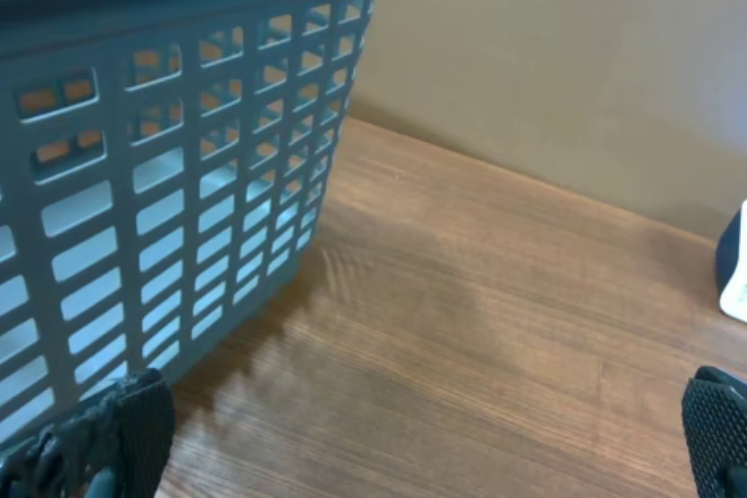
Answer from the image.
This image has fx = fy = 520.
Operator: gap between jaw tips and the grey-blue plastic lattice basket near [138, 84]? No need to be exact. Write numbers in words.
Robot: one hundred seventy-one millimetres
